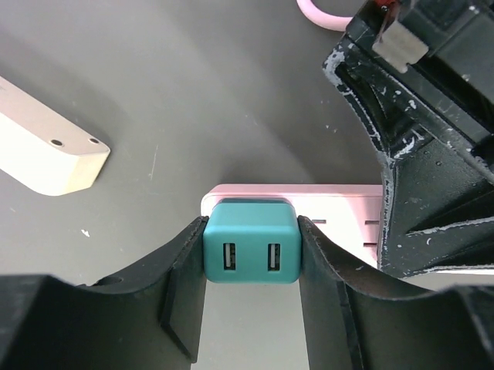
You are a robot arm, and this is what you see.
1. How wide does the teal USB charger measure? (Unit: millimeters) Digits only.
40
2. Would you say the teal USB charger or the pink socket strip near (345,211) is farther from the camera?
pink socket strip
